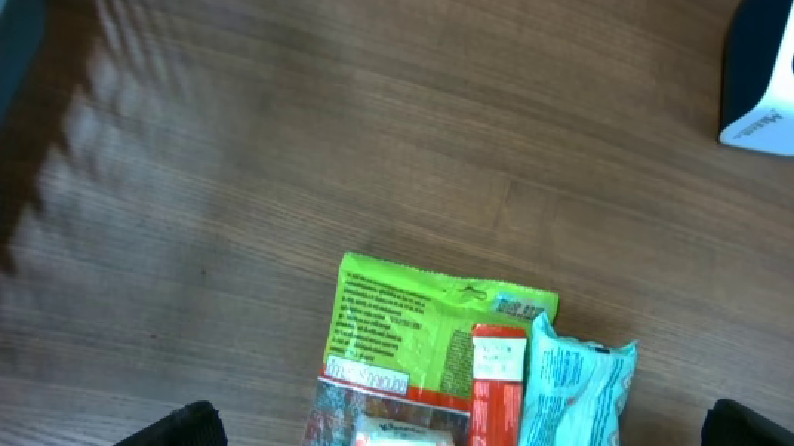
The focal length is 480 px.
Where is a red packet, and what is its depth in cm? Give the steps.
Position in the image: (499, 343)
Opposite edges: (472, 423), (519, 425)
Apparent span = √((519 − 472)² + (425 − 423)²) = 47 px
Actual span ≈ 2.8 cm
Depth = focal length × actual span / apparent span = 480 × 2.8 / 47 = 28.6 cm
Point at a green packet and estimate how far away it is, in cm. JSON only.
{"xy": [408, 308], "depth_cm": 28.6}
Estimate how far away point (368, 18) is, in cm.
31.8
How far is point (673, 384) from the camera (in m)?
0.345
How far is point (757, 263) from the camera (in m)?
0.370
